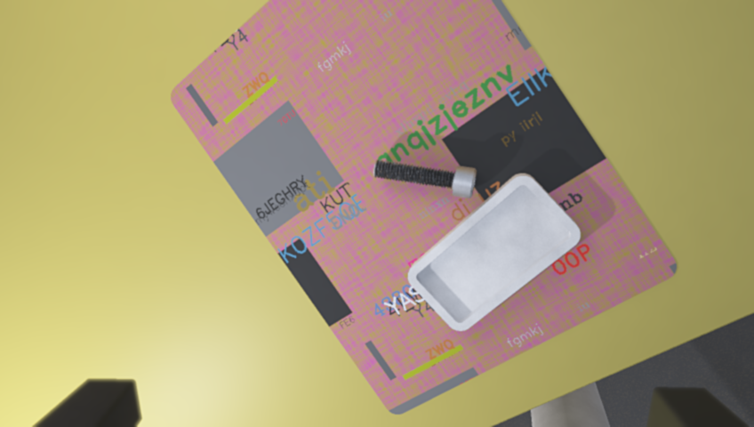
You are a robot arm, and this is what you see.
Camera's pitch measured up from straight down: 18 deg
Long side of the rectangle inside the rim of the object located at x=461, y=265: 121 millimeters
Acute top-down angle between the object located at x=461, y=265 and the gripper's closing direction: 45 deg
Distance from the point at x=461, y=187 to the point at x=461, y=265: 73 millimeters
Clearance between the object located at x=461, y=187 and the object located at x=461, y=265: 11 millimeters
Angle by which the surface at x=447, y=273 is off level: 0 deg
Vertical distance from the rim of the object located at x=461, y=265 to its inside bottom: 8 millimeters
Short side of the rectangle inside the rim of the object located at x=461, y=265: 57 millimeters
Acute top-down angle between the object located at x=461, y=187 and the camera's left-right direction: 7 deg
